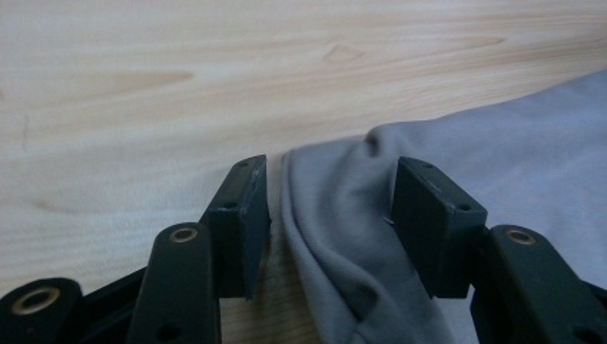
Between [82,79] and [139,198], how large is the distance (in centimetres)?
6.3

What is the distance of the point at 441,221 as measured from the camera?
73mm

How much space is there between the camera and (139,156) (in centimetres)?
11.9

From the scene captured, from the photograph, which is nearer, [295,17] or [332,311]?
[332,311]

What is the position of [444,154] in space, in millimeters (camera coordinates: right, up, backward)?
(56, 7, -122)

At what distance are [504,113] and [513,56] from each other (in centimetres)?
5.2

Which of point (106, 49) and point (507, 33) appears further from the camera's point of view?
point (507, 33)

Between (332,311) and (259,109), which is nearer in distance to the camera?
(332,311)

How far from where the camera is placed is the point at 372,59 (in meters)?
0.159

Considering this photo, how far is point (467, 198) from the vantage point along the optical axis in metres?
0.075

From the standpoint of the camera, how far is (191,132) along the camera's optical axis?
12.7cm

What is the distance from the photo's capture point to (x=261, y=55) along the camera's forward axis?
0.150 m

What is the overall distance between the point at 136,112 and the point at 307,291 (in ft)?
0.324

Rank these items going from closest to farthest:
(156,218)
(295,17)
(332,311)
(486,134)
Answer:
(332,311) → (156,218) → (486,134) → (295,17)

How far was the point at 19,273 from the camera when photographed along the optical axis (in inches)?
3.82

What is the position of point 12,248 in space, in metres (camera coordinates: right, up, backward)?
(-0.094, -0.025, -0.100)

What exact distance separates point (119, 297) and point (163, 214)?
0.163 ft

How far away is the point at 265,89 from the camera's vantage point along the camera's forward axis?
0.464 feet

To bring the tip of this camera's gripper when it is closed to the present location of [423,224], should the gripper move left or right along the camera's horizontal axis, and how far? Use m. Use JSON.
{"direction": "right", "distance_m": 0.022}

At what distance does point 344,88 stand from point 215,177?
74 mm

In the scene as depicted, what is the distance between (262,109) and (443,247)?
9.3 centimetres

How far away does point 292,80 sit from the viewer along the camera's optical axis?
0.146 meters

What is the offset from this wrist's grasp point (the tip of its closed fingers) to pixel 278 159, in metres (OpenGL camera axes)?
(-0.019, 0.012, -0.004)

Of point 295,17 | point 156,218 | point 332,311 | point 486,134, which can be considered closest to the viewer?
point 332,311

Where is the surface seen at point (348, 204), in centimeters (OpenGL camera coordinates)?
(1.4, -1.0, -9.8)

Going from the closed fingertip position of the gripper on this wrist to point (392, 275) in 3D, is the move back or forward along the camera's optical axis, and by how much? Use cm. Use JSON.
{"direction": "back", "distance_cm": 2.2}

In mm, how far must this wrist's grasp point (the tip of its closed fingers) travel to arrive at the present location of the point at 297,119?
40
